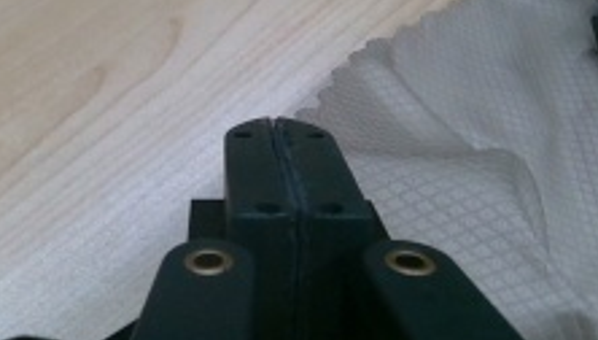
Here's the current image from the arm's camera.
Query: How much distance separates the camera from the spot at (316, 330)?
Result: 3.4 in
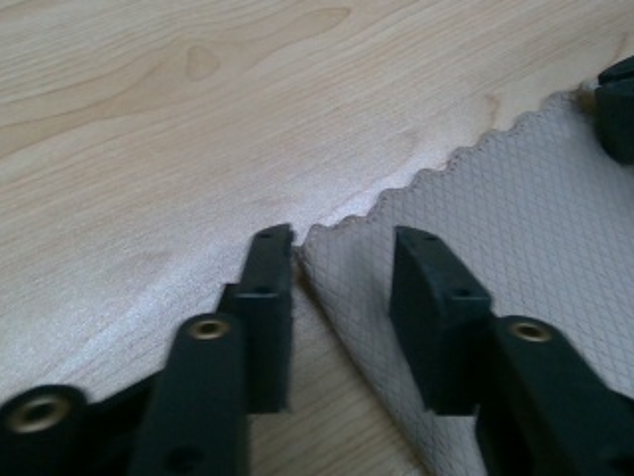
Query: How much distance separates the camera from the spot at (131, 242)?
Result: 4.5 in
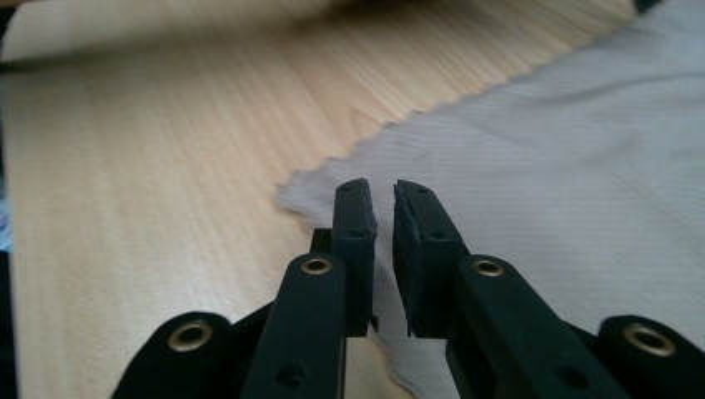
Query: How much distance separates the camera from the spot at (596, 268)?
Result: 4.6 in
